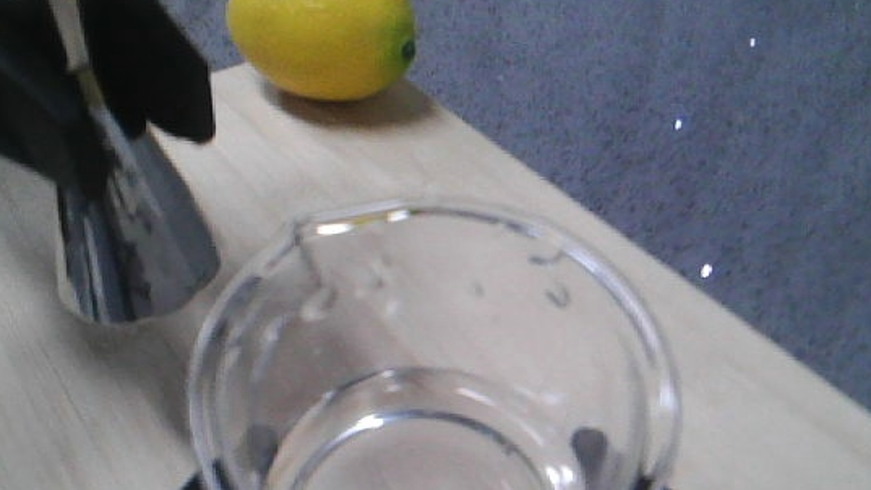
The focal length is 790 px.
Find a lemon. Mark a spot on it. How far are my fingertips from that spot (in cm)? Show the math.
Where the fingertips would meet: pixel (434, 488), depth ≈ 11.7 cm
Lemon: pixel (320, 17), depth ≈ 31.3 cm
Forward = object depth - fingertip depth = 31.3 - 11.7 = 19.6 cm
Right of the fingertips ≈ -4.3 cm
Down from the fingertips ≈ -13.2 cm
Straight-line distance = √(forward² + right² + down²) = √(19.6² + (-4.3)² + (-13.2)²) = 24.0 cm
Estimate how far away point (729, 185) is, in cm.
34.9
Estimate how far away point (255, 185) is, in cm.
31.5
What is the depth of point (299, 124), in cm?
34.5
